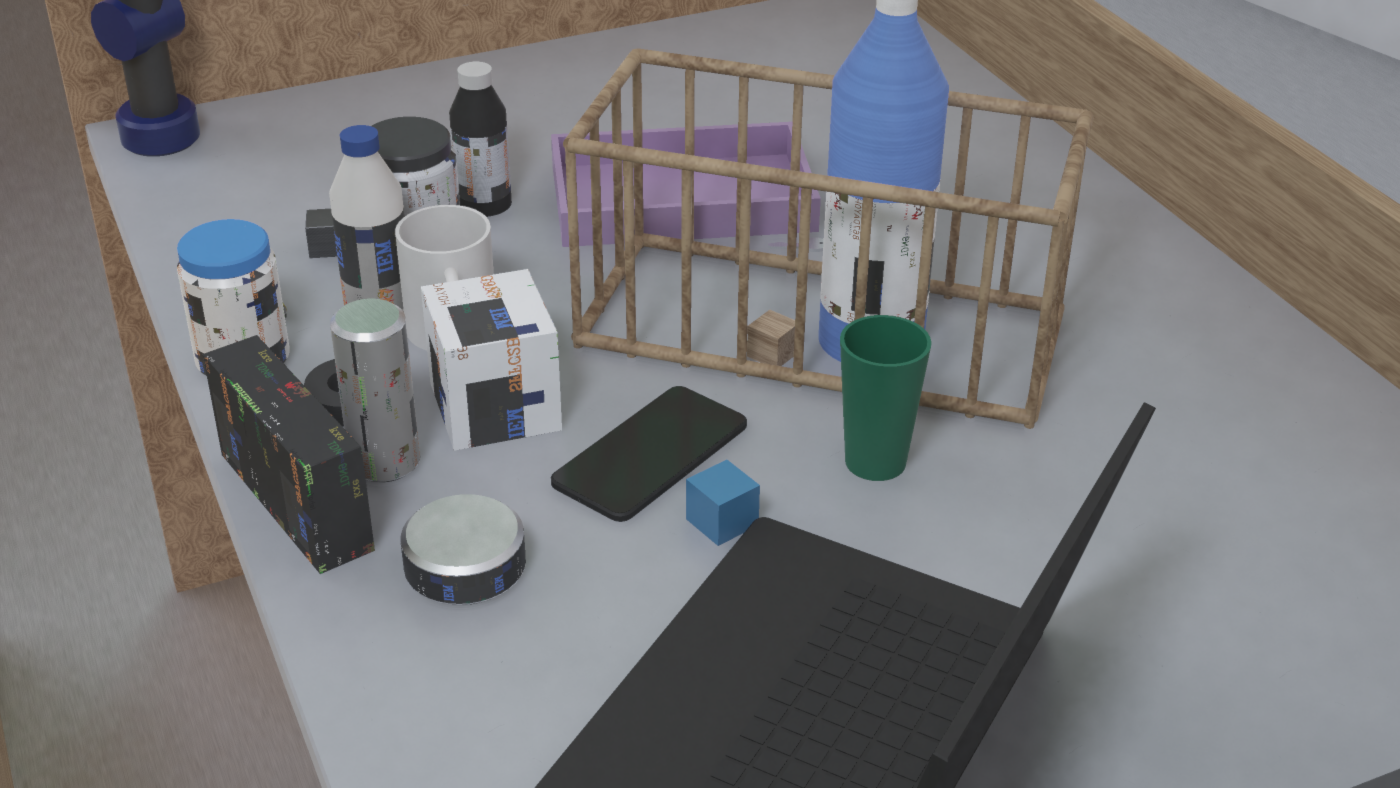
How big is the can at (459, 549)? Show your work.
Actual span ≈ 8.3 cm
Edges: (402, 555), (524, 543)
Apparent span = √((524 - 402)² + (555 - 543)²) = 123 px
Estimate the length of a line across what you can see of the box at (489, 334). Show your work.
Actual span ≈ 12.7 cm
Edges: (480, 277), (507, 440)
Apparent span = √((507 - 480)² + (440 - 277)²) = 165 px
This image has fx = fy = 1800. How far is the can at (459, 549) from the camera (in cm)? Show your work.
Depth = focal length · actual span / apparent span = 1800 · 8.3 / 123 = 121.5 cm
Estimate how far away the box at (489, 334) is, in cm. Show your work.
Depth = focal length · actual span / apparent span = 1800 · 12.7 / 165 = 138.5 cm
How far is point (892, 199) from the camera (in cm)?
131.7
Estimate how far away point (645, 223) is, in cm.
160.8
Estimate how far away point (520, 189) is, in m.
1.70
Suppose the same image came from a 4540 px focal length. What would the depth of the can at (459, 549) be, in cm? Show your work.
Depth = focal length · actual span / apparent span = 4540 · 8.3 / 123 = 306.4 cm
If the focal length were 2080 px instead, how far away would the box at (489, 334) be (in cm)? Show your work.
Depth = focal length · actual span / apparent span = 2080 · 12.7 / 165 = 160.1 cm
